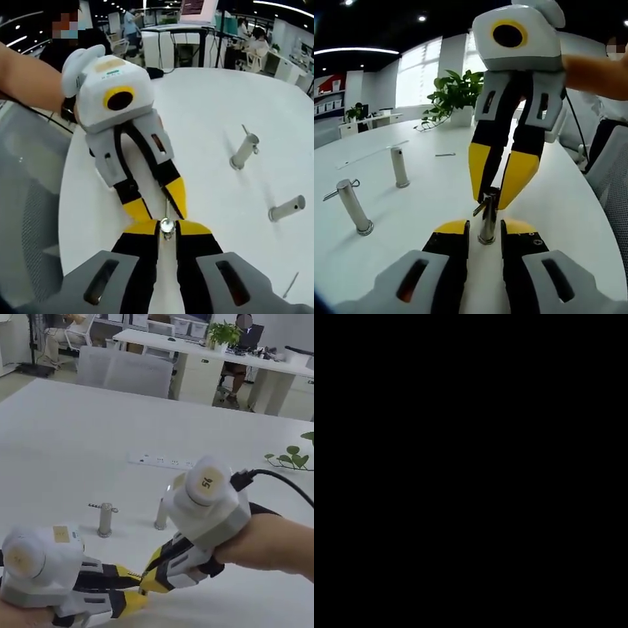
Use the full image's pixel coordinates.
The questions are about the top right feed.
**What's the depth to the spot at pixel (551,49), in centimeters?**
7 centimeters

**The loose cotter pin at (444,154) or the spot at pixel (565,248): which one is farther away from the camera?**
the loose cotter pin at (444,154)

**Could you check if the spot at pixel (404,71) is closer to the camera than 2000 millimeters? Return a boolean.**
false

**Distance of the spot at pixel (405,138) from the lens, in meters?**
0.52 meters

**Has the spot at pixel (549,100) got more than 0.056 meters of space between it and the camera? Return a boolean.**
true

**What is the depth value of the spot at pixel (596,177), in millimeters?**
208 millimeters

